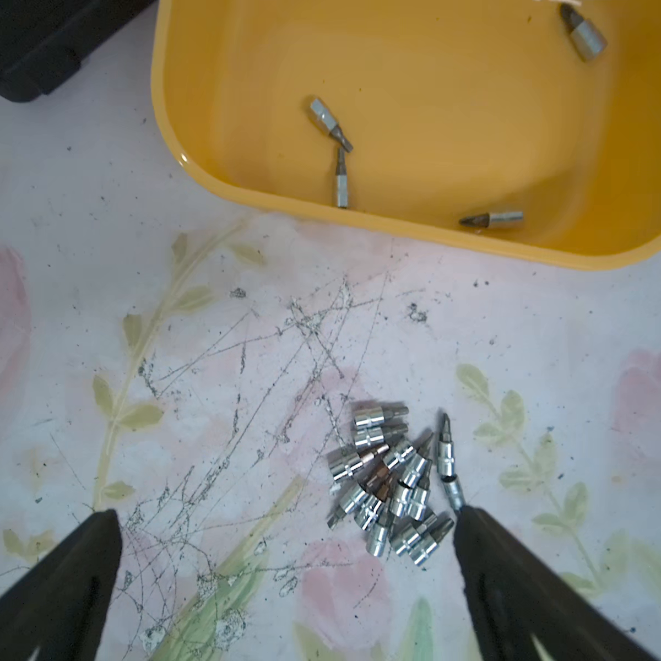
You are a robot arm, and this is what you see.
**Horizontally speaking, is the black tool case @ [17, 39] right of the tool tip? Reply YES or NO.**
NO

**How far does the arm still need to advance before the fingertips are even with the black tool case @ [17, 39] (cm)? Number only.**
16.7

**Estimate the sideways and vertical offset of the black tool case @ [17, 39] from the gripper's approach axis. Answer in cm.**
left 13.7 and up 12.3

